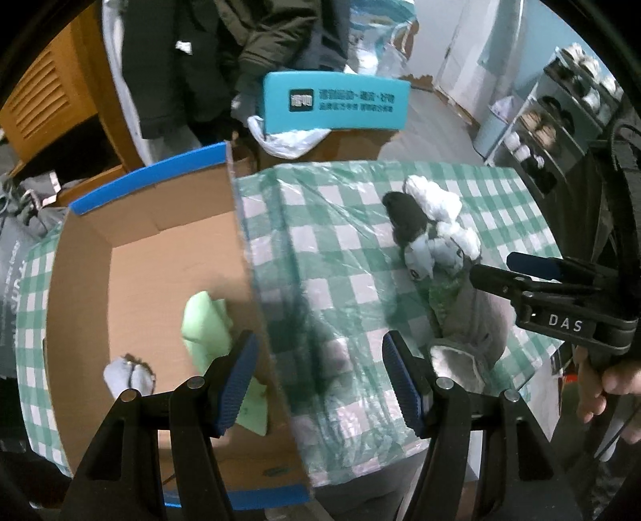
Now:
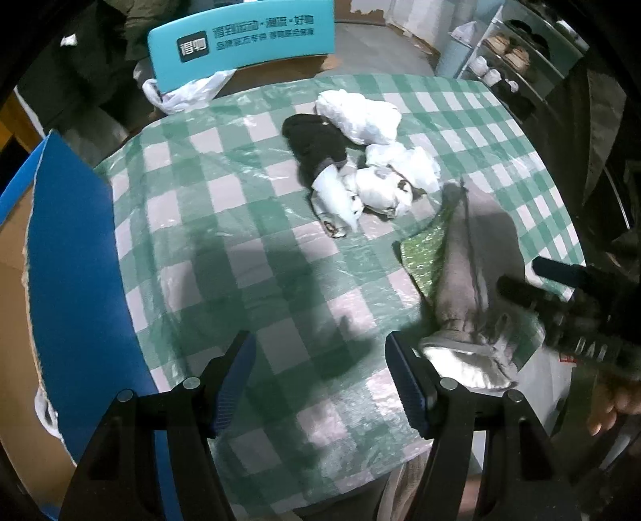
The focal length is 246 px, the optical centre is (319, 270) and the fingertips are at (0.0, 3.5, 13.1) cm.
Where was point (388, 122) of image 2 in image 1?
[454, 208]
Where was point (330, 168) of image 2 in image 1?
[422, 236]
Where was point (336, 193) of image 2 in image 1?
[424, 253]
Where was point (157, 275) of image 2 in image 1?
[300, 283]
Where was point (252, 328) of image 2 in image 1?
[364, 330]
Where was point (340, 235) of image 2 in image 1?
[419, 280]
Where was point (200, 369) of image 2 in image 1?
[331, 353]
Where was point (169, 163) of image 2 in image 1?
[304, 203]
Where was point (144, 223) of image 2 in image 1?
[286, 243]
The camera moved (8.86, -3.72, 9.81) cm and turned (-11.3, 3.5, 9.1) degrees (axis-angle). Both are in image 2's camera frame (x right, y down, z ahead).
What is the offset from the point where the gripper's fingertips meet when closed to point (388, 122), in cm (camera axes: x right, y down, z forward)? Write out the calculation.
Same point in image 1: (454, 208)
Lens distortion: too large to triangulate
Estimated depth ≈ 19.2 cm
Right of the camera ≈ 6.4 cm
Down from the camera ≈ -13.7 cm
From the fingertips = (right, down, depth) - fingertips = (6.4, -13.7, 19.2) - (0.0, 3.5, 13.1) = (6.4, -17.2, 6.1) cm
Is that point where the fingertips would close? no
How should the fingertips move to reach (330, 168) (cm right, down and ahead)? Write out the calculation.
Same point in image 1: (422, 236)
Lens distortion: too large to triangulate
Estimated depth ≈ 17.5 cm
Right of the camera ≈ 0.8 cm
Down from the camera ≈ -7.7 cm
From the fingertips = (right, down, depth) - fingertips = (0.8, -7.7, 17.5) - (0.0, 3.5, 13.1) = (0.8, -11.2, 4.4) cm
Is that point where the fingertips would close? no
